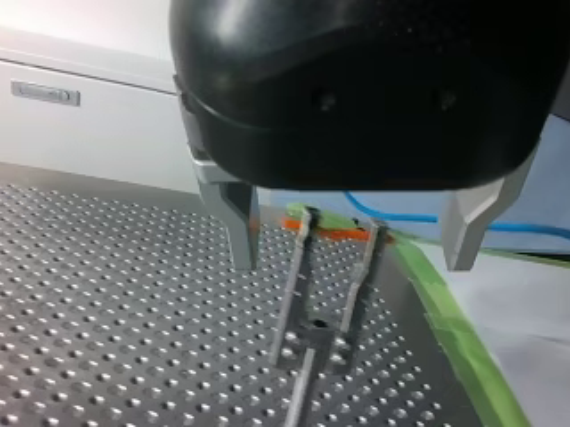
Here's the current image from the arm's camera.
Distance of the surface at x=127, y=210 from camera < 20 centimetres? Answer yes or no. No.
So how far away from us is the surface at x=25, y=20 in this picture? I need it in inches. 47.8 inches.
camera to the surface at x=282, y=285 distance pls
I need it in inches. 19.2 inches.
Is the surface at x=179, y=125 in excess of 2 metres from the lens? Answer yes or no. No.
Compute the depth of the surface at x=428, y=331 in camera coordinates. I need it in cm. 46.5 centimetres.
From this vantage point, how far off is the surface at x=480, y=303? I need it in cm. 54.5 centimetres.
